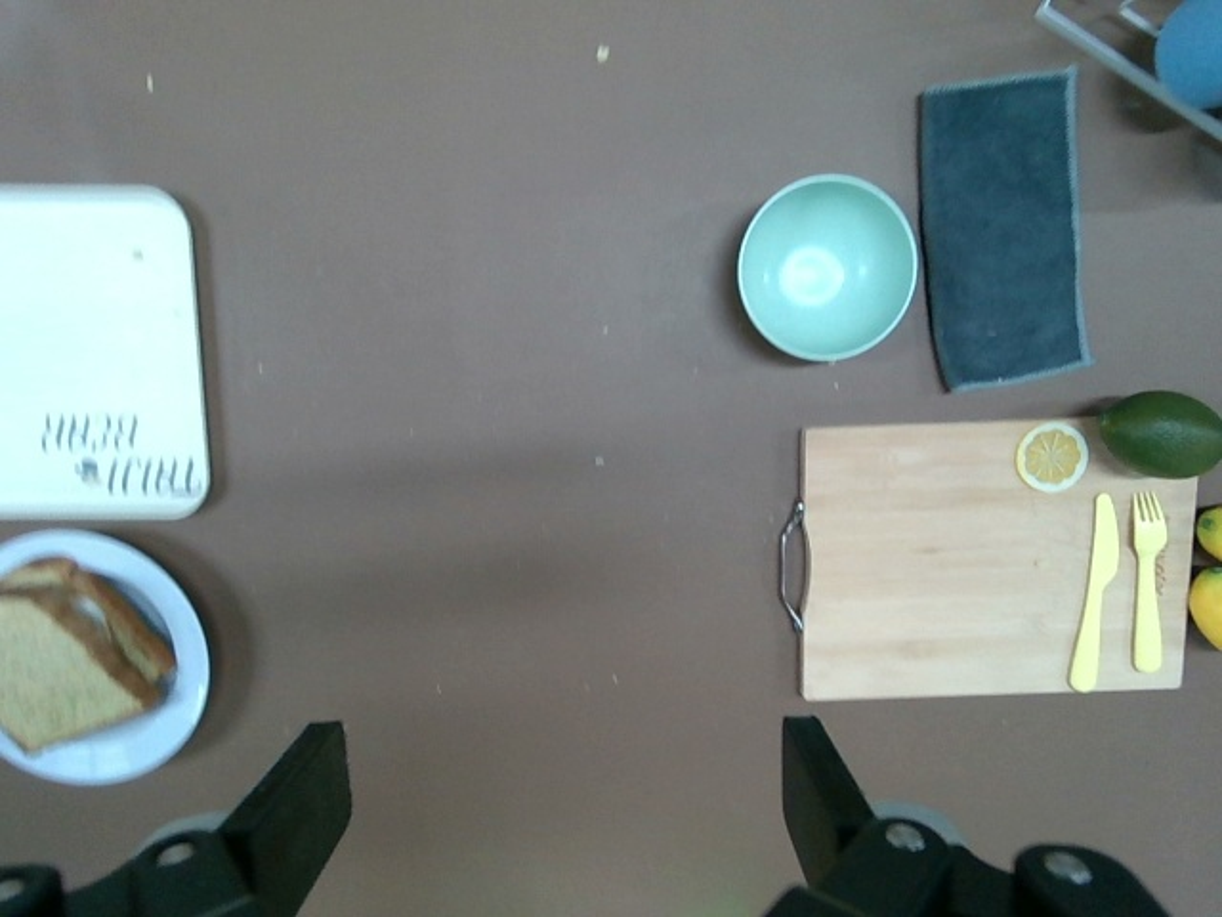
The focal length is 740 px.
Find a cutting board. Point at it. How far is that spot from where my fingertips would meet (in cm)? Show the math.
Where the fingertips would meet: pixel (566, 730), depth ≈ 16.4 cm
Cutting board: pixel (944, 591), depth ≈ 62.6 cm
Ahead = object depth - fingertip depth = 62.6 - 16.4 = 46.2 cm
Right of the fingertips ≈ 29.0 cm
Down from the fingertips ≈ 5.1 cm
Straight-line distance = √(ahead² + right² + down²) = √(46.2² + 29.0² + 5.1²) = 54.8 cm
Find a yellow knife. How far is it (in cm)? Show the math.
Pixel: (1104, 549)
Edges: (1082, 691), (1112, 500)
Size in pixels = √((1112 - 1082)² + (691 - 500)²) = 193 px
True size ≈ 16.8 cm
Depth = focal length × true size / size in pixels = 740 × 16.8 / 193 = 64.4 cm
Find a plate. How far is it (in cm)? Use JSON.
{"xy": [121, 753], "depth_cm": 63.3}
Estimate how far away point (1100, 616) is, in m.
0.627
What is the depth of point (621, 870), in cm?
67.4
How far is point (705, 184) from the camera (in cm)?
58.6
